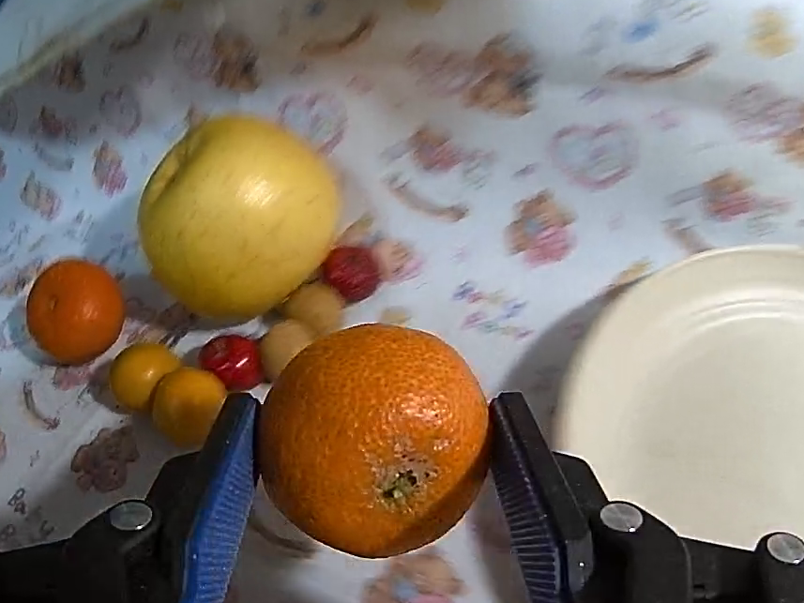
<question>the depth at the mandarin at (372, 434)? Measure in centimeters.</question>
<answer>Estimated at 9.9 centimeters.</answer>
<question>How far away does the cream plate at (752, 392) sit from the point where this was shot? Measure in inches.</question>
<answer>Somewhere near 6.9 inches.</answer>
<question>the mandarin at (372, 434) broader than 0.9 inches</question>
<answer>Yes</answer>
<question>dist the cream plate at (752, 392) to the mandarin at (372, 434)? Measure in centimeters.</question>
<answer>About 16.1 centimeters.</answer>
